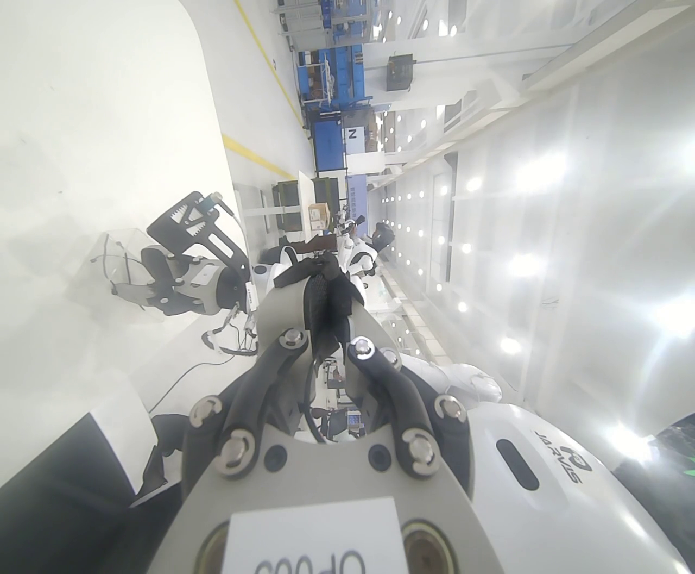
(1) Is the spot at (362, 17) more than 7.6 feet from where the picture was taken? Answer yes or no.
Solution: yes
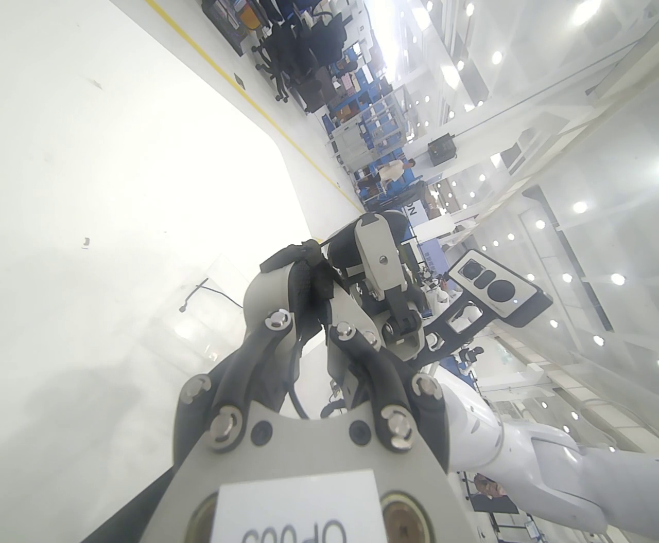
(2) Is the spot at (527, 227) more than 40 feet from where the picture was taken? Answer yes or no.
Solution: no
